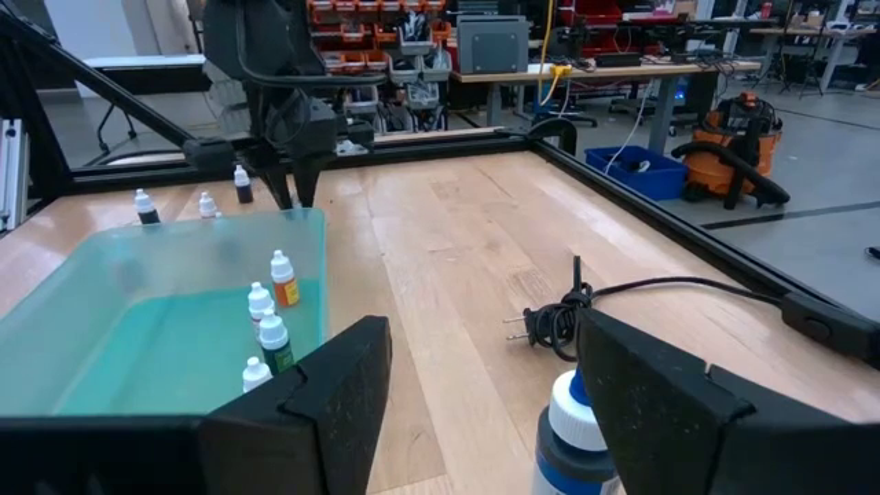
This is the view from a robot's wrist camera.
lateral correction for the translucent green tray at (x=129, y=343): left
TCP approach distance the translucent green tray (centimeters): 20.6
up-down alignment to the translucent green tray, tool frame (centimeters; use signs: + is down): +13.7
